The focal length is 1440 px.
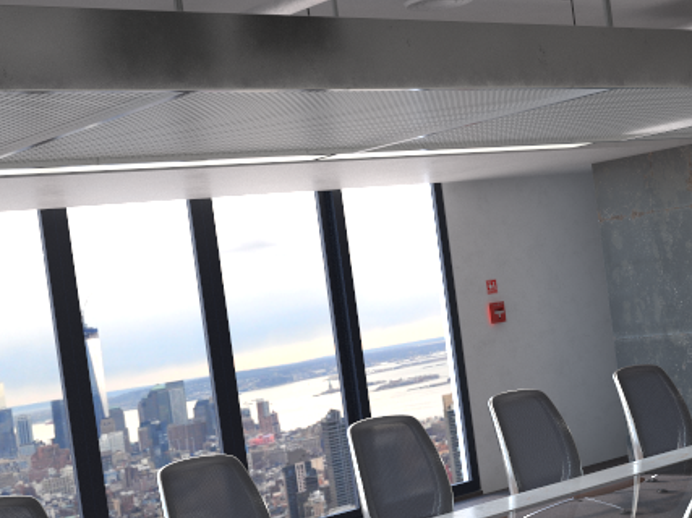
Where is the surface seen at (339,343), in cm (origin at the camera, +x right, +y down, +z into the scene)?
(-5, 65, 1089)

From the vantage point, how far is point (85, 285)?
9.61 meters

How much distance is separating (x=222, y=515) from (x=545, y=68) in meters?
2.43

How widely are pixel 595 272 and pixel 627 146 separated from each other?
263 cm

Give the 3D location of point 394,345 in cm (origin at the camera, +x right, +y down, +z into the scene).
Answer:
(38, 68, 1118)

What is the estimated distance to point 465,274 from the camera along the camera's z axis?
11692 millimetres

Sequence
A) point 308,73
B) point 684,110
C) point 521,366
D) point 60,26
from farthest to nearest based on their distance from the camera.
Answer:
point 521,366 > point 684,110 > point 308,73 > point 60,26

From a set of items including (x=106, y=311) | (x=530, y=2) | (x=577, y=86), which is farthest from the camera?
(x=106, y=311)

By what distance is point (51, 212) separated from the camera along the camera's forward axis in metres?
9.50

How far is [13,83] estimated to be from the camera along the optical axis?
326 cm

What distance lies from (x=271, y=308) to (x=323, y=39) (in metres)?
6.80

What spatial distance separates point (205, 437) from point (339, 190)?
7.23ft

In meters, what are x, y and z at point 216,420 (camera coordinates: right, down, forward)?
(-0.91, 1.14, 10.15)

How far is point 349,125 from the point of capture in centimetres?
487

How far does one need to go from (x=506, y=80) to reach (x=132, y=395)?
19.6ft

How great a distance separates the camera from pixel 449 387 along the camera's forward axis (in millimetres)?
11493

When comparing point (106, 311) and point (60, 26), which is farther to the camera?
point (106, 311)

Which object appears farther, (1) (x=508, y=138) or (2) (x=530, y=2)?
(2) (x=530, y=2)

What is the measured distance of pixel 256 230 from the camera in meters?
10.5

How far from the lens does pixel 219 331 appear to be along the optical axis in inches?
402

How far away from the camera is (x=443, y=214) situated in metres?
11.6

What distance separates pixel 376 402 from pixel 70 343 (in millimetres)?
2598

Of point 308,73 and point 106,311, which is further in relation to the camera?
point 106,311
